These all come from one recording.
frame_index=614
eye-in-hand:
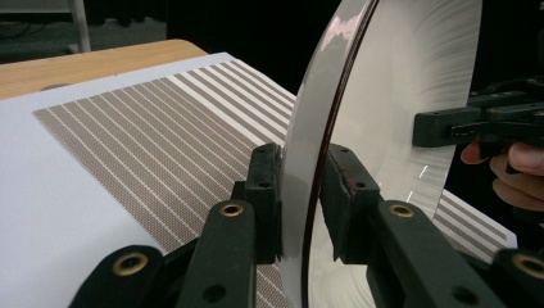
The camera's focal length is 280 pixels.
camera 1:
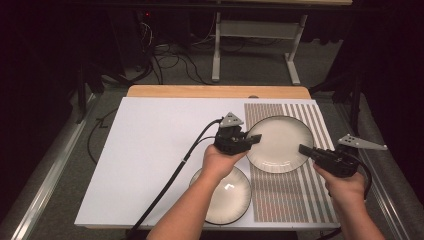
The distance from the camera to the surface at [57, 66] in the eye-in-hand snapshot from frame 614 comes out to 34 centimeters.
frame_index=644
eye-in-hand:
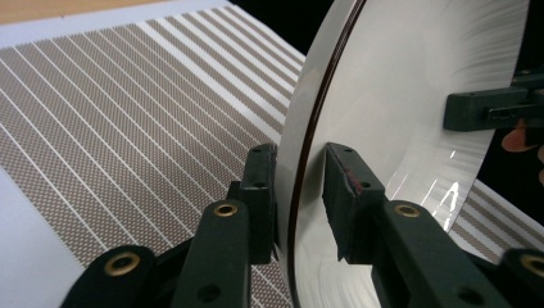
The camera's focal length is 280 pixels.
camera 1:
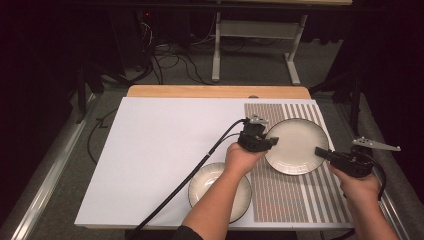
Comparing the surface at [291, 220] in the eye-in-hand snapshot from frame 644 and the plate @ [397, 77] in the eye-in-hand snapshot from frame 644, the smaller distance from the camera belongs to the surface at [291, 220] in the eye-in-hand snapshot from frame 644.
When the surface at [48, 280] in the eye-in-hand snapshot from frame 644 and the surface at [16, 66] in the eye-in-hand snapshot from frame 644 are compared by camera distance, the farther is the surface at [16, 66] in the eye-in-hand snapshot from frame 644.
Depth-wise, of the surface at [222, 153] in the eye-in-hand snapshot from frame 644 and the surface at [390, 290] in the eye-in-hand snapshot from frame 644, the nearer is the surface at [390, 290] in the eye-in-hand snapshot from frame 644.
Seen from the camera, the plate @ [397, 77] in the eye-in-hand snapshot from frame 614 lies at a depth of 17 centimeters.
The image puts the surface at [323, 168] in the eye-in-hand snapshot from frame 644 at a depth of 11 centimeters.
